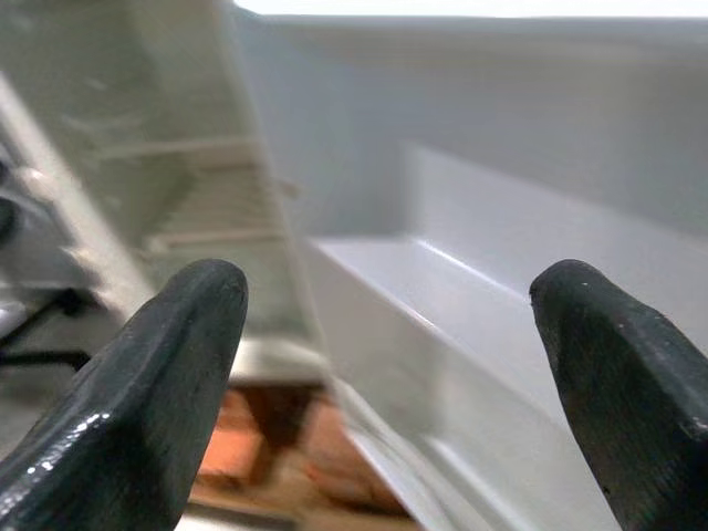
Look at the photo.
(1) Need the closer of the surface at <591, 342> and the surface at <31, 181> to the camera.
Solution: Of the surface at <591, 342> and the surface at <31, 181>, the lower depth value goes to the surface at <591, 342>.
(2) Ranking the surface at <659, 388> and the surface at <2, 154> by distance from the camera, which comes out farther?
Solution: Comparing the surface at <2, 154> and the surface at <659, 388>, the more distant object is the surface at <2, 154>.
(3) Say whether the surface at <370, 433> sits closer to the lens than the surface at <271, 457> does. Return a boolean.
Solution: true
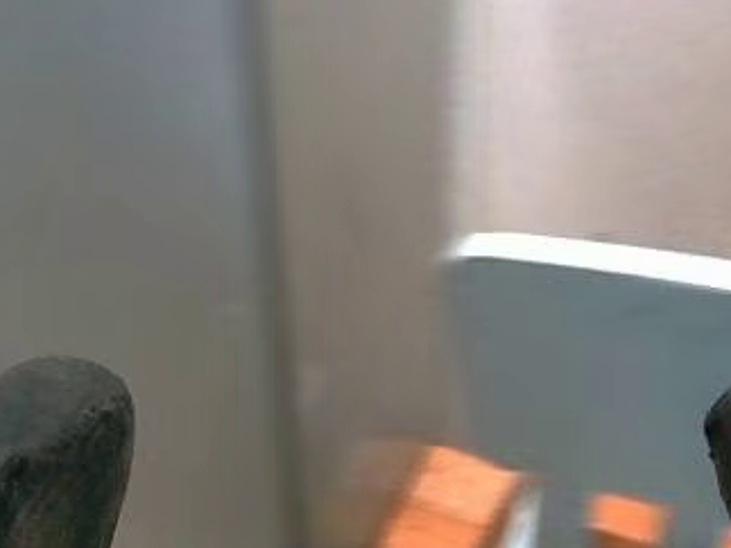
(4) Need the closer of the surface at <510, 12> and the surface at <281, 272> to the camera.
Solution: Of the surface at <510, 12> and the surface at <281, 272>, the lower depth value goes to the surface at <281, 272>.
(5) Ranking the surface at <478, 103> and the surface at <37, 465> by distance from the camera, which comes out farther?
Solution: Comparing the surface at <37, 465> and the surface at <478, 103>, the more distant object is the surface at <478, 103>.
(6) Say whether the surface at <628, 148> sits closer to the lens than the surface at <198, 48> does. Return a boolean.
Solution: false
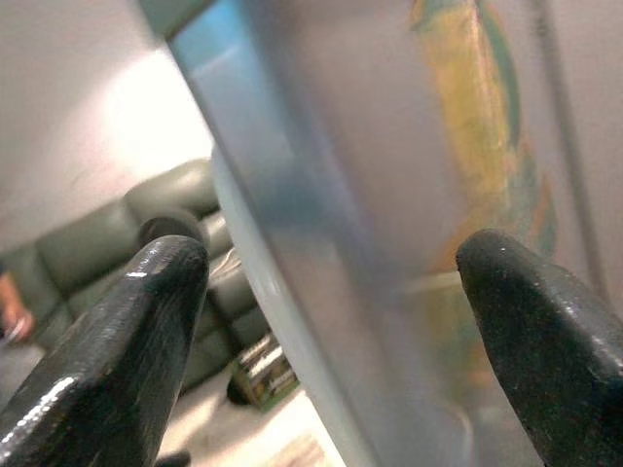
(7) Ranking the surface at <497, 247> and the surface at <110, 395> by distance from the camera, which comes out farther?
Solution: Comparing the surface at <110, 395> and the surface at <497, 247>, the more distant object is the surface at <497, 247>.
